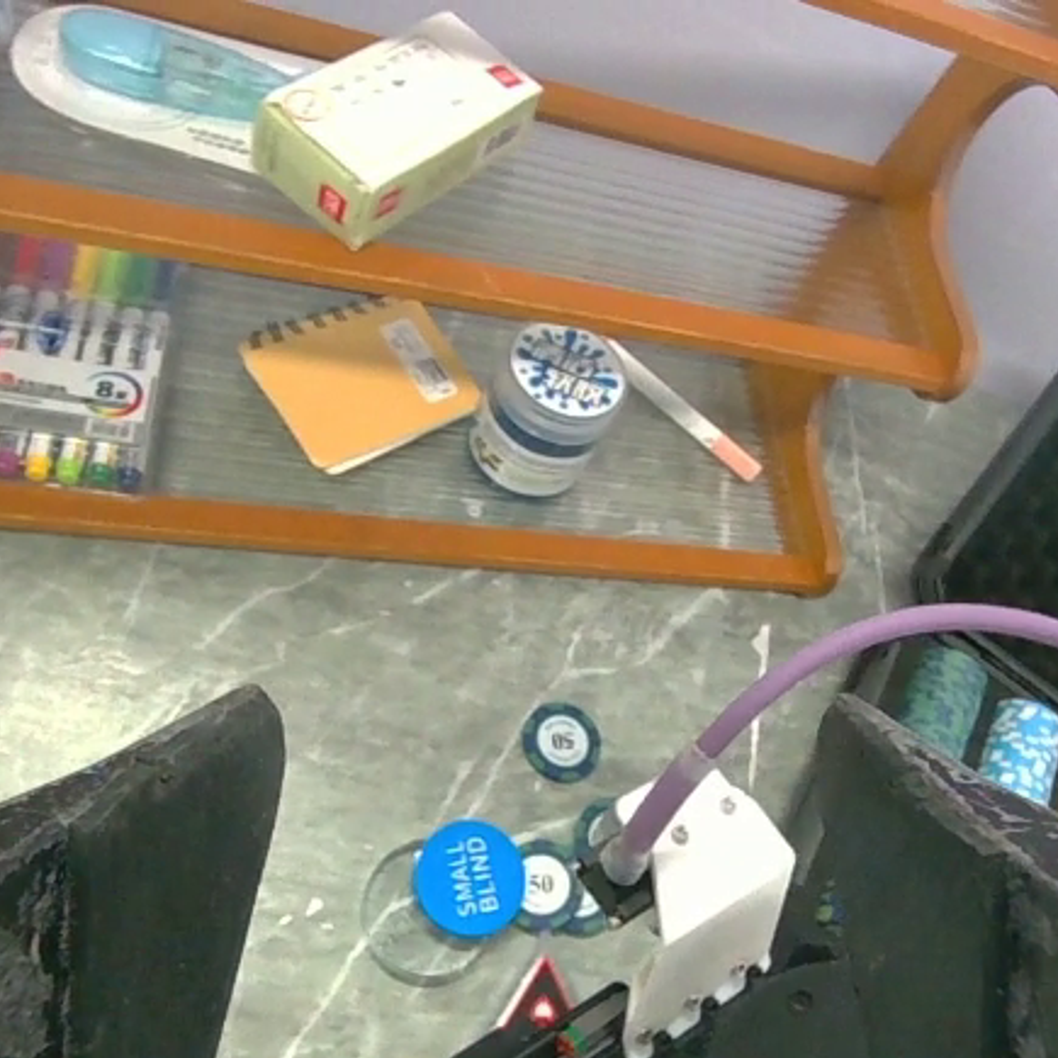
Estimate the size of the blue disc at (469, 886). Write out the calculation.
Physical span ≈ 5.0 cm
Endpoints: (469, 820), (469, 940)
Apparent span = 940 − 820 = 120 px
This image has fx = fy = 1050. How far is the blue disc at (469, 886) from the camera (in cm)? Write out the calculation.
Depth = focal length × physical span / apparent span = 1050 × 5.0 / 120 = 43.8 cm
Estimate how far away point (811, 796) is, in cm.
52.2
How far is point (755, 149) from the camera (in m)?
0.532
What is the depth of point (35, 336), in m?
0.477
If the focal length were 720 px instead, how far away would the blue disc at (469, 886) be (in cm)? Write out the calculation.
Depth = focal length × physical span / apparent span = 720 × 5.0 / 120 = 30.0 cm
